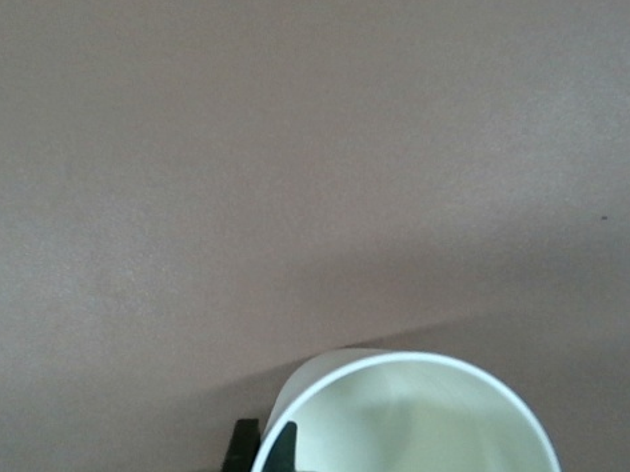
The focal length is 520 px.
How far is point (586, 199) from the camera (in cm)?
20.1
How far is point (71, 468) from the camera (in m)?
0.202
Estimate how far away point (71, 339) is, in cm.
20.2
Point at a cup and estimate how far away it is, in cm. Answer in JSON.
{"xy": [421, 426], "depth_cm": 18.8}
